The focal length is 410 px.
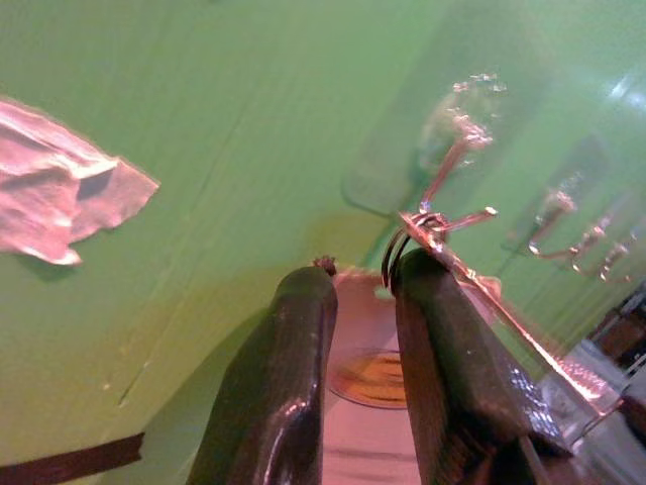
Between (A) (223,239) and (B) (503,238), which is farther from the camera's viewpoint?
(B) (503,238)

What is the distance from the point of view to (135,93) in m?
0.068

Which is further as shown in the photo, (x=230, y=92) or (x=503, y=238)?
(x=503, y=238)

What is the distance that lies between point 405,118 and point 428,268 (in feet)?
0.124

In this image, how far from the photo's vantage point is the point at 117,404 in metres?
0.107

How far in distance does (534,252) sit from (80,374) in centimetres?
20.7

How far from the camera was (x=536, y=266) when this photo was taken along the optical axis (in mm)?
231

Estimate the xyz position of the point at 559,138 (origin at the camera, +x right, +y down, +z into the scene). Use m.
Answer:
(0.086, -0.038, 0.150)

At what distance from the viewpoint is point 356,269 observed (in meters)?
0.122

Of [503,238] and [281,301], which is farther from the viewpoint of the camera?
[503,238]

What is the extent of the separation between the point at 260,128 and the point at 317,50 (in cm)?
1.9

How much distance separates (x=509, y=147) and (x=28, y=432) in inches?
6.09

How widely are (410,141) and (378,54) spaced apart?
2.7 cm

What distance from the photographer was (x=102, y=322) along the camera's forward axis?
9.0 centimetres

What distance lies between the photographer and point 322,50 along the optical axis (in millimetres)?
81

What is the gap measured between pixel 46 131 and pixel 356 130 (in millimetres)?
61

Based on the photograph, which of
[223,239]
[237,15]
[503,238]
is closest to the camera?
[237,15]

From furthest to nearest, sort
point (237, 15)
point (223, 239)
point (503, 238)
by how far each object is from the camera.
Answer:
point (503, 238)
point (223, 239)
point (237, 15)

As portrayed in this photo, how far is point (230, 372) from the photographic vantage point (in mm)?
73

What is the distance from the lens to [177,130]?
0.245 feet

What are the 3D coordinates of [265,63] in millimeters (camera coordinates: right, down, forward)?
(-11, -33, 76)

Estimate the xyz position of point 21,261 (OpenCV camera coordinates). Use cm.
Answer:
(-5.5, 0.3, 7.3)

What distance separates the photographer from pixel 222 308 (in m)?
0.106
